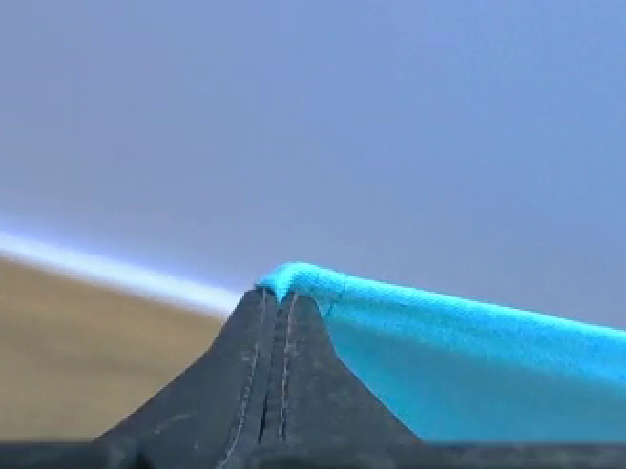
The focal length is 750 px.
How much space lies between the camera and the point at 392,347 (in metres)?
0.168

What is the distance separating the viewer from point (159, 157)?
0.592m

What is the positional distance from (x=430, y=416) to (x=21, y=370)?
1.577 feet

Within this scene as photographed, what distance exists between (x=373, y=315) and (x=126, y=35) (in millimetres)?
406

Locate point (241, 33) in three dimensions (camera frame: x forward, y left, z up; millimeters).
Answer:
(506, 49, 137)

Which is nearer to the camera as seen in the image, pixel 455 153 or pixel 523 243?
pixel 455 153

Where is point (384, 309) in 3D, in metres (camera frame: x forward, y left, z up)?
(0.163, -0.016, -0.016)

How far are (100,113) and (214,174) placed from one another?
0.330ft

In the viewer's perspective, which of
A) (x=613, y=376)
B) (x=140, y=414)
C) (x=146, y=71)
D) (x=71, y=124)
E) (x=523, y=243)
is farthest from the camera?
(x=523, y=243)

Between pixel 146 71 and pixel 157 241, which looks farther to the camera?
pixel 157 241

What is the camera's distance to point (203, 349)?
662 mm

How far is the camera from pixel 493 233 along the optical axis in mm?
640

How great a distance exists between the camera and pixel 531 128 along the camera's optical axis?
21.84 inches

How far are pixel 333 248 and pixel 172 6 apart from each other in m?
0.262

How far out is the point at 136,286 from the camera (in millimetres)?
674

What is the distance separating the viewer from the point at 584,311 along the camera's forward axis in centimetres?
71.5

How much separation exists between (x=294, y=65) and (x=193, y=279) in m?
0.260

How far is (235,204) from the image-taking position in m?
0.628

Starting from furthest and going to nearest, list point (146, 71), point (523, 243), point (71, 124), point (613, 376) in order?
point (523, 243), point (71, 124), point (146, 71), point (613, 376)

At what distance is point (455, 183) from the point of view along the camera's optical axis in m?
0.598

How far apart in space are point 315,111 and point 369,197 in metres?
0.098

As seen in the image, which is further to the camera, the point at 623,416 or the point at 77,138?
the point at 77,138

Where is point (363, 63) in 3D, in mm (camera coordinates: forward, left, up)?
(518, -35, 119)
